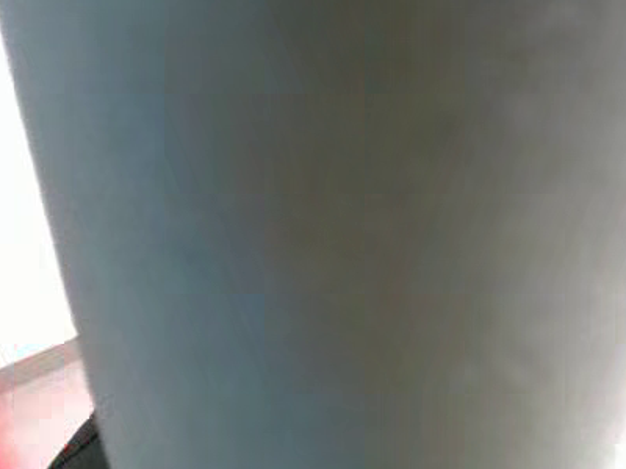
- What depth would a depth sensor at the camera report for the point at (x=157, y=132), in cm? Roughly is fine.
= 5
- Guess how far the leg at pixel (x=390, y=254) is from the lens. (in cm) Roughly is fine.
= 5
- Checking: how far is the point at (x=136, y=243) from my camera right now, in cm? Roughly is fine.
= 5
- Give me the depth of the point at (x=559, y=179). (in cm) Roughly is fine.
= 5
